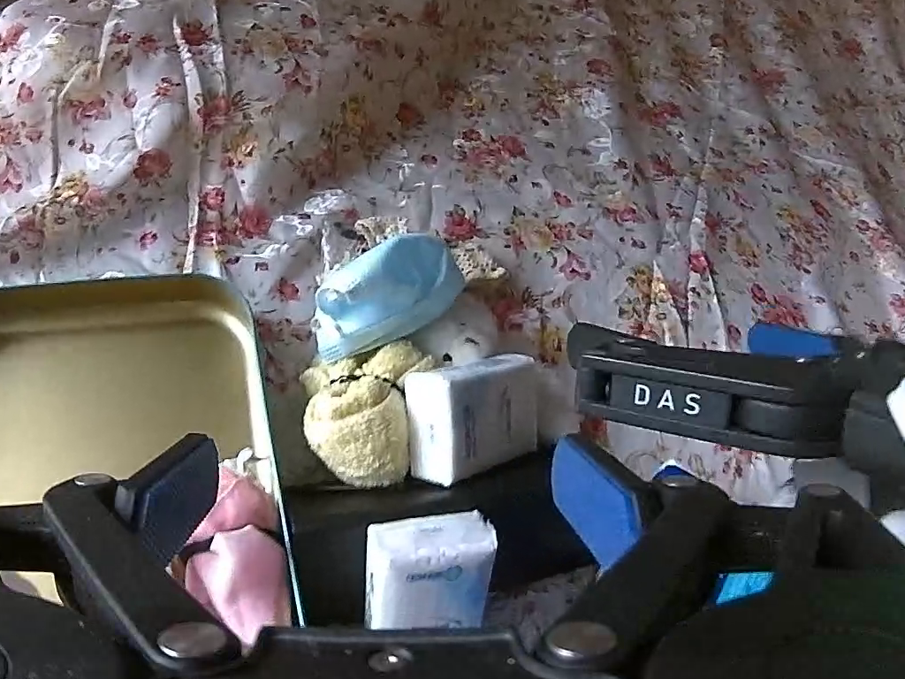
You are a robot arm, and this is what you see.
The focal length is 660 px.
How far away from the viewer does the white tissue pack at (425, 567) sit?
Answer: about 24.3 cm
Tell me how long the blue face mask at (400, 284) is, end to end.
Answer: about 7.7 cm
